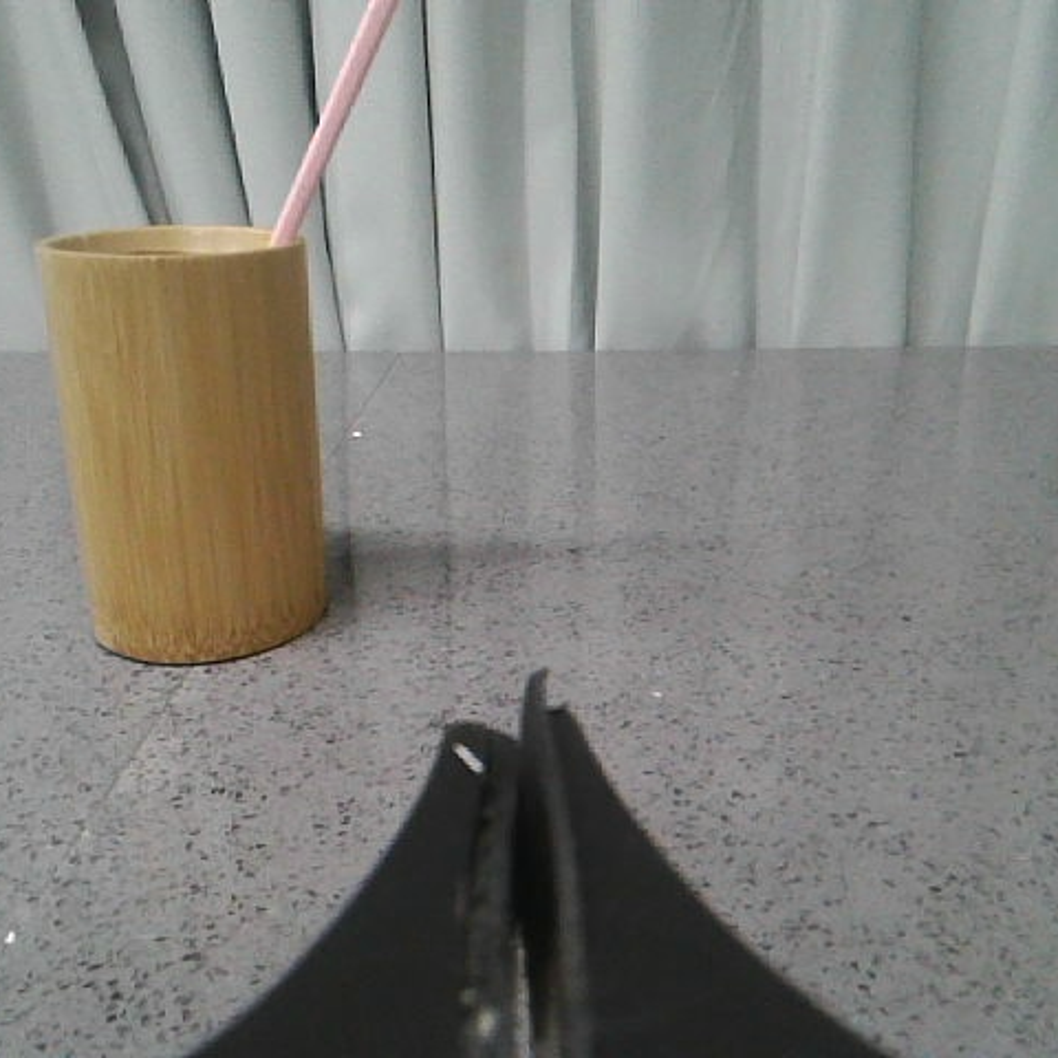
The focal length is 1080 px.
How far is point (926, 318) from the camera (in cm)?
74.8
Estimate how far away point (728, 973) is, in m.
0.07
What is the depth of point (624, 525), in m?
0.46
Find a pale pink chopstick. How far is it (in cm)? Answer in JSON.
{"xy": [336, 122], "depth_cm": 33.0}
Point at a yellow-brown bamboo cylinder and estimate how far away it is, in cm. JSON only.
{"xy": [188, 441], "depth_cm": 32.5}
